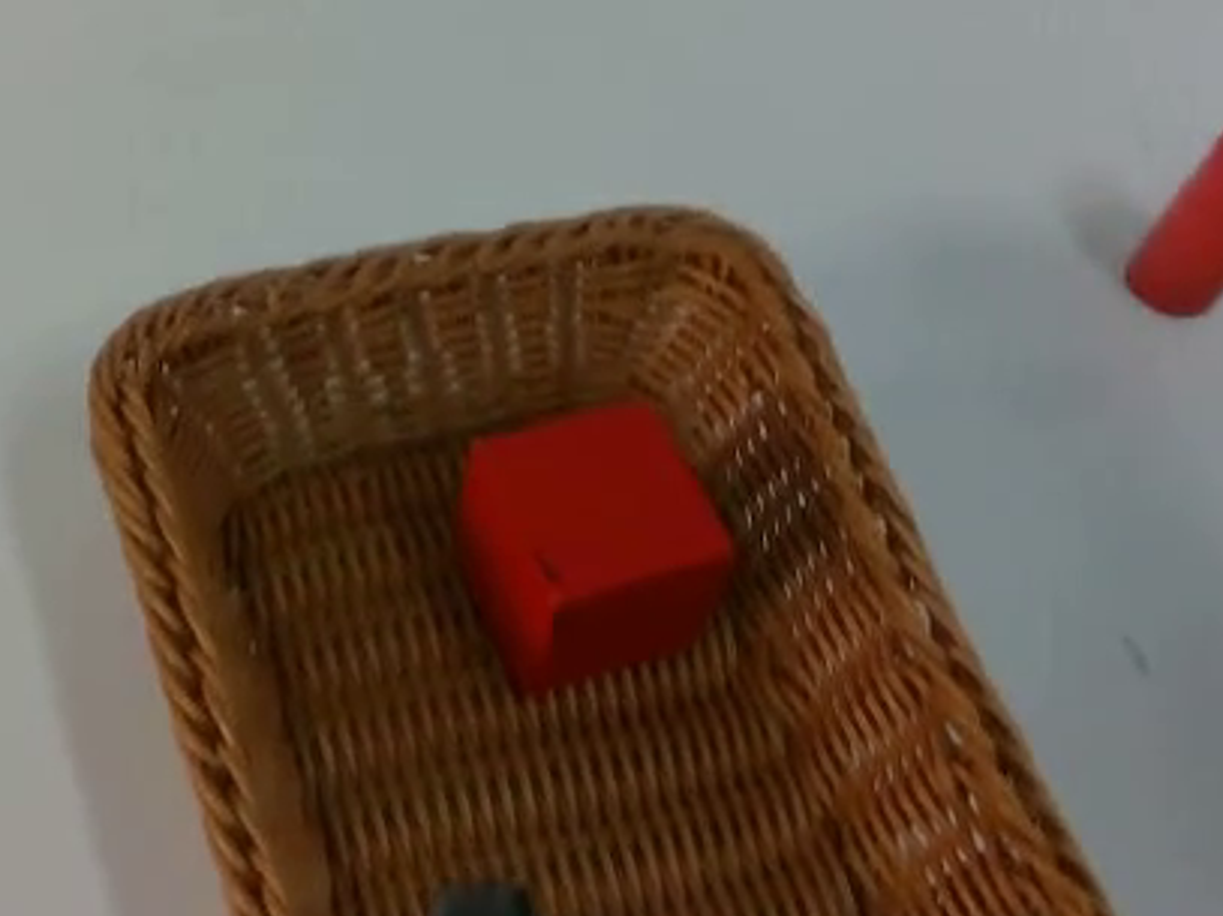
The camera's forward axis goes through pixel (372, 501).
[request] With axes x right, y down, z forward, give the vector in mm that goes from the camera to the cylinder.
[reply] (245, -82, 540)
